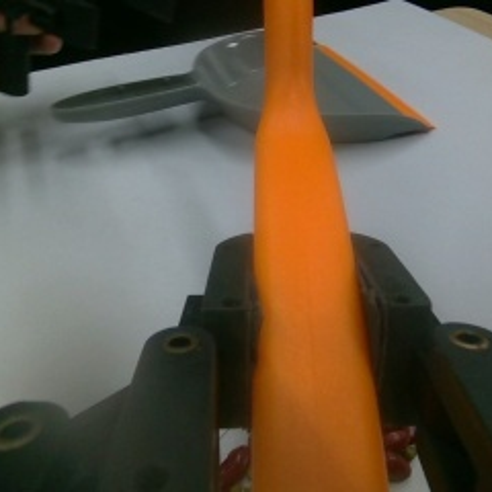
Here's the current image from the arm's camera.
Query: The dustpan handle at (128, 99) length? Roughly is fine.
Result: 100 mm
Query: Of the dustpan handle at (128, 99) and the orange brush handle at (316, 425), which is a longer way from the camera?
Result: The dustpan handle
